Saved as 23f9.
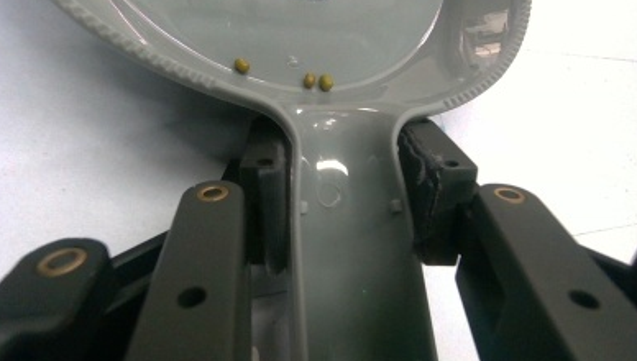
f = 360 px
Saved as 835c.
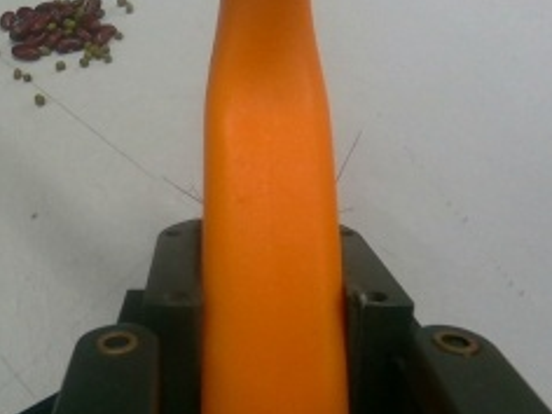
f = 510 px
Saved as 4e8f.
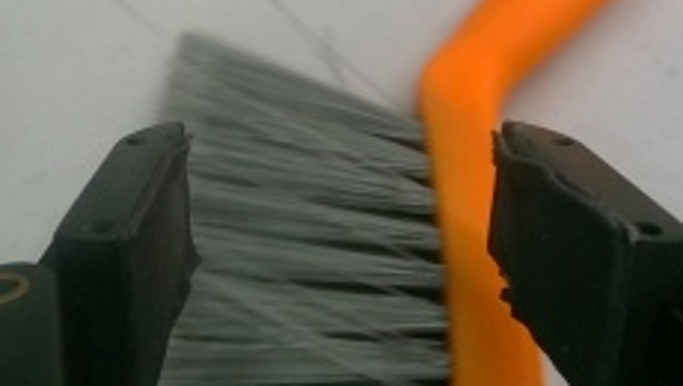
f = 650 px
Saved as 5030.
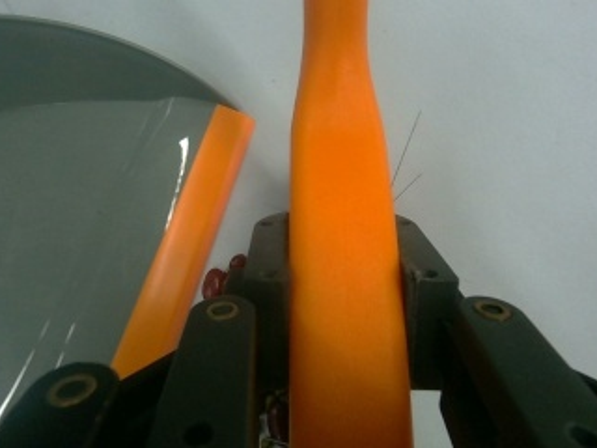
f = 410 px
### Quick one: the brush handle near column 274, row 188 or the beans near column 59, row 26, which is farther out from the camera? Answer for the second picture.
the beans

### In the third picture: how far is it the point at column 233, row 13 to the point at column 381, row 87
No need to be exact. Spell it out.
five centimetres

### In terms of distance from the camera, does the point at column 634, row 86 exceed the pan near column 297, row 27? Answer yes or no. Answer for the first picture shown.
yes

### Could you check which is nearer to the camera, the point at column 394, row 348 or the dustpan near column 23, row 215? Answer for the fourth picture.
the point at column 394, row 348

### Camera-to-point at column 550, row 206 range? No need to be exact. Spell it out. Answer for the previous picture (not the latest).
eight centimetres

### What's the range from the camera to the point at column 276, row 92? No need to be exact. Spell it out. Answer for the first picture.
eleven centimetres

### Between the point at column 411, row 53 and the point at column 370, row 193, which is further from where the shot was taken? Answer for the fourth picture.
the point at column 411, row 53

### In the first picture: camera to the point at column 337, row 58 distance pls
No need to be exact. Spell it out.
thirteen centimetres

